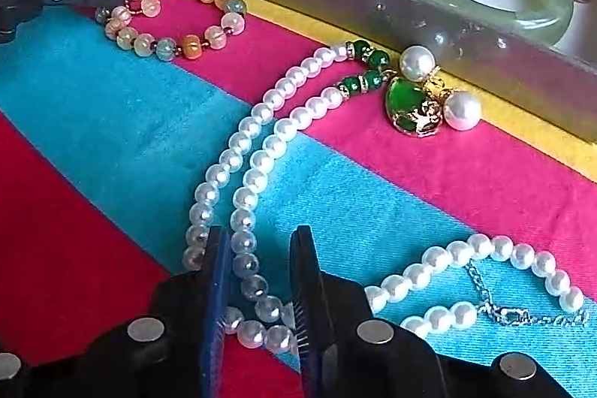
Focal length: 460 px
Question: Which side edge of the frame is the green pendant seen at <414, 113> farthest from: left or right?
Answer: Left.

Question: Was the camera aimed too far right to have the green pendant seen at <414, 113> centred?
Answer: No.

